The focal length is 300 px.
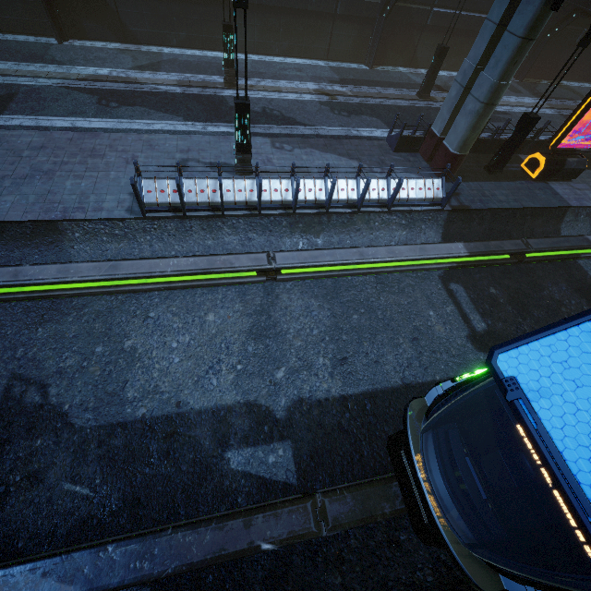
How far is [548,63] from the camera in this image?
2211 cm

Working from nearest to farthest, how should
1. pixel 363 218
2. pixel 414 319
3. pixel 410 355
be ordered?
pixel 410 355 → pixel 414 319 → pixel 363 218

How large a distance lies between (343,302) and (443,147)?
26.5 ft

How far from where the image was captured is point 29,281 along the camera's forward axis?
7891 millimetres

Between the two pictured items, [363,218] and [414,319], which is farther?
[363,218]

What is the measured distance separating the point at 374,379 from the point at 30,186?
39.9 feet

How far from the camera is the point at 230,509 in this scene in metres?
6.24

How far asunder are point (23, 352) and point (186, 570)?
256 inches

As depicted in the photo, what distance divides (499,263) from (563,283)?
8.61ft

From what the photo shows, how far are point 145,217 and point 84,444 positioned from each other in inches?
251

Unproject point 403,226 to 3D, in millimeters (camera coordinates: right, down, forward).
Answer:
(4155, -2657, 11414)

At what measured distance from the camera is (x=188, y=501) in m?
6.23

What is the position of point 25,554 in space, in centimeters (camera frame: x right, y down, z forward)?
(-501, 480, 548)

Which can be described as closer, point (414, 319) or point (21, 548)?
point (21, 548)

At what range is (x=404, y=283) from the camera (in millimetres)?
10492

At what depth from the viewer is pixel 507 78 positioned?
966cm

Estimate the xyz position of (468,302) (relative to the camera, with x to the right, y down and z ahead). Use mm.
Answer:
(6075, 243, 10367)

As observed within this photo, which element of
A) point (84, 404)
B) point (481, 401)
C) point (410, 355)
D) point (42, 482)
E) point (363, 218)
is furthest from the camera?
point (363, 218)

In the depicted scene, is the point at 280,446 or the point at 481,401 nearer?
the point at 481,401

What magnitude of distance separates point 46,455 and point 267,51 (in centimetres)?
2245

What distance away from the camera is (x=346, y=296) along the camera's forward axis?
9.84 m

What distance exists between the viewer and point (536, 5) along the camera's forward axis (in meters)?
8.29

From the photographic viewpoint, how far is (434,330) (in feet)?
31.2
